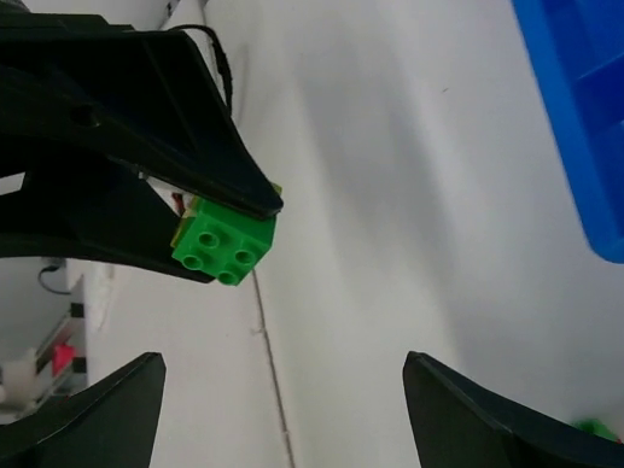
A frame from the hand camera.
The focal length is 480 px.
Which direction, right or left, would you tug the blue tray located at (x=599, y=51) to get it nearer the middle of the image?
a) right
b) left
b) left
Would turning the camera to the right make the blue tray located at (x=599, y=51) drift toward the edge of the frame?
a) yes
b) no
b) no
